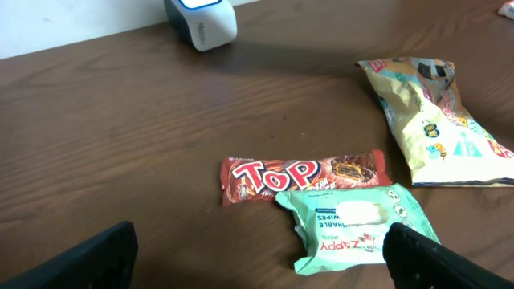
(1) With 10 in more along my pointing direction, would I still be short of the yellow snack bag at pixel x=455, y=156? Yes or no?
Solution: no
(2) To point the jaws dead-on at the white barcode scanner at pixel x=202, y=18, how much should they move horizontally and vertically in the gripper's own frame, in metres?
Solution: 0.089 m to the left / 0.071 m up
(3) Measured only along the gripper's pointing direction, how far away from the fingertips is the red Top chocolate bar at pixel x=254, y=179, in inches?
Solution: 5.7 in
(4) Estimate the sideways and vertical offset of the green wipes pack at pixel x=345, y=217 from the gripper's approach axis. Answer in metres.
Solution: 0.071 m to the right / 0.073 m down
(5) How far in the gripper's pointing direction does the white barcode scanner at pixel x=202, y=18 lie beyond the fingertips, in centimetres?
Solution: 38.7 cm
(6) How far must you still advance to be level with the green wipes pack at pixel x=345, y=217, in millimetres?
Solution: 92 mm
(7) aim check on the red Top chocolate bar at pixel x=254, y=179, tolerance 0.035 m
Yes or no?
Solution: no
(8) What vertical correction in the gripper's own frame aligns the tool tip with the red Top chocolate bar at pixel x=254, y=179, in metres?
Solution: 0.071 m down
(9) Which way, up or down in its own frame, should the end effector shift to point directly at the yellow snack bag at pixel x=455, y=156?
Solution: down
